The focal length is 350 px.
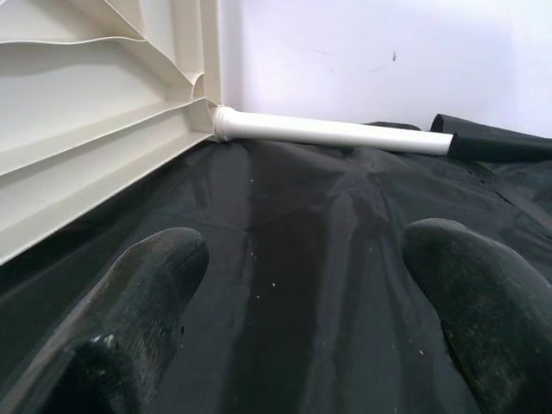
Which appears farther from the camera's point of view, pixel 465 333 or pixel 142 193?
pixel 142 193

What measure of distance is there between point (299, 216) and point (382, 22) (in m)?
0.430

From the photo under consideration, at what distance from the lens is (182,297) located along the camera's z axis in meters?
0.083

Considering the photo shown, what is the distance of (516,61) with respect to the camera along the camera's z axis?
1.800 feet

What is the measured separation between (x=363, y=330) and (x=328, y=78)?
0.487 m

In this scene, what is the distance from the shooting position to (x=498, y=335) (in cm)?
6.4

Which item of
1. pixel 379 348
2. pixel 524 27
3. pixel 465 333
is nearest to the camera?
pixel 465 333

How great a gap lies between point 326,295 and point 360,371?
4.7 cm

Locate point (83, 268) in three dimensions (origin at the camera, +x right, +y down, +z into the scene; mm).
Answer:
(-113, 39, 203)

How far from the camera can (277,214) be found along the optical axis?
0.268m

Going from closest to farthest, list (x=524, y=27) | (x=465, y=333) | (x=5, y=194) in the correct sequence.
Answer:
(x=465, y=333), (x=5, y=194), (x=524, y=27)

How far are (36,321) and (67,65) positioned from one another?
20.1 centimetres

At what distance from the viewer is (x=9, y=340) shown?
15.5cm

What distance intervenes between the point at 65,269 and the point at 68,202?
9.0cm

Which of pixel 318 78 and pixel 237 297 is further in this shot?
pixel 318 78

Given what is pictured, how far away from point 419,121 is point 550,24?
0.748ft

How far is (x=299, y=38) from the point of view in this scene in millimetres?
552

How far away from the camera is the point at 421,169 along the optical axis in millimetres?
363

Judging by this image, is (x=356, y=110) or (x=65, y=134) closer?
(x=65, y=134)

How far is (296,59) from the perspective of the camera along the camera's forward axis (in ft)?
1.845

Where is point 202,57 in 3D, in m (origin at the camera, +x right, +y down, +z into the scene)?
(-0.095, -0.186, 0.449)

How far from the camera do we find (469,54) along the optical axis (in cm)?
54.8

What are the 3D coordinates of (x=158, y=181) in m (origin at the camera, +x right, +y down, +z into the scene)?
(-0.110, -0.019, 0.327)
